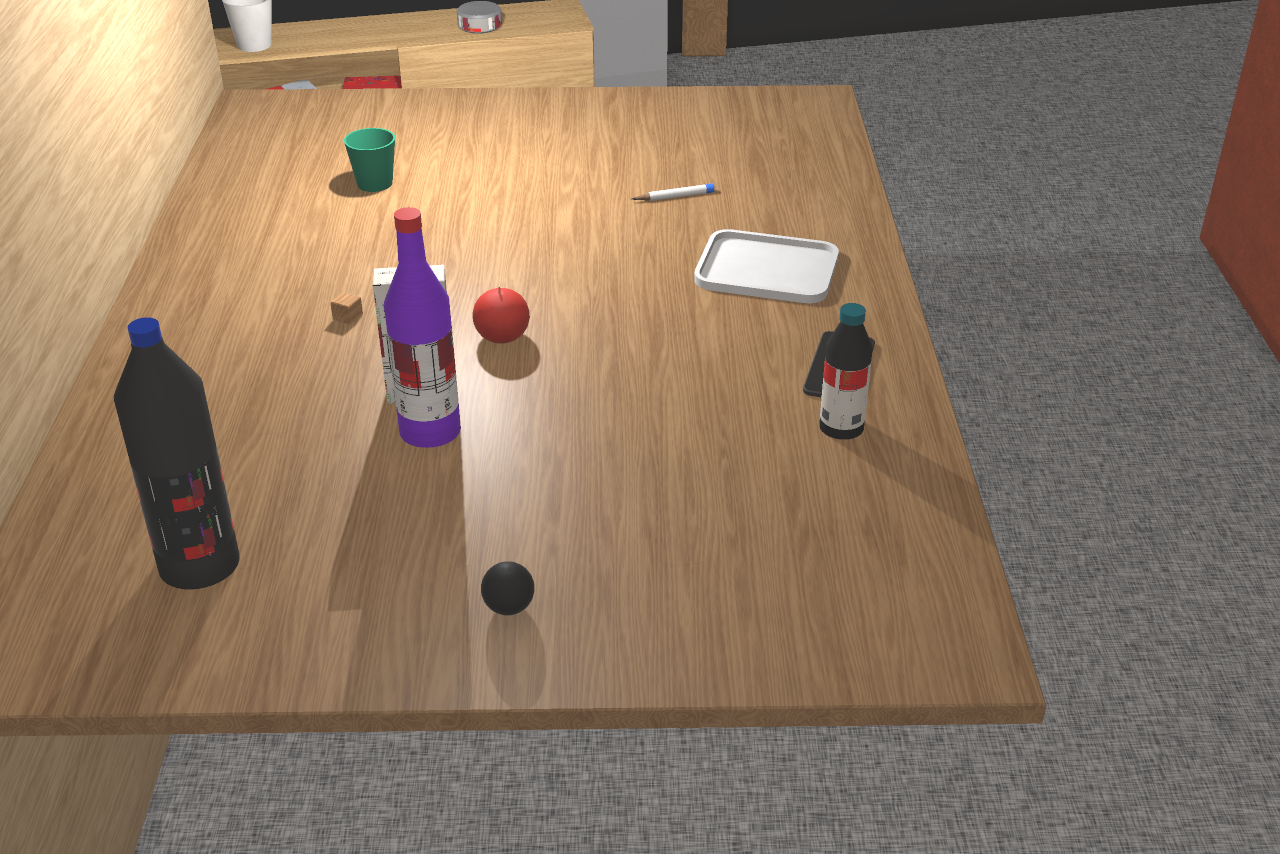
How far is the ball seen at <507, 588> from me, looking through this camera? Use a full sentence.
In this image, the depth of the ball seen at <507, 588> is roughly 1.55 m.
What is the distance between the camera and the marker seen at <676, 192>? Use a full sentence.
The marker seen at <676, 192> has a depth from the camera of 2.33 m.
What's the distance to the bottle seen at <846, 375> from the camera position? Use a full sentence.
Along the camera's viewing axis, the bottle seen at <846, 375> is 1.78 m out.
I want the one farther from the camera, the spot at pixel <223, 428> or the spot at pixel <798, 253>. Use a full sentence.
Given the spot at pixel <223, 428> and the spot at pixel <798, 253>, the farther one from the lens is the spot at pixel <798, 253>.
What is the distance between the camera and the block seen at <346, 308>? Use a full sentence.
The photo places the block seen at <346, 308> at a depth of 2.03 m.
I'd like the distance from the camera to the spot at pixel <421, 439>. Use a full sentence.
From the lens, the spot at pixel <421, 439> is about 1.82 m away.
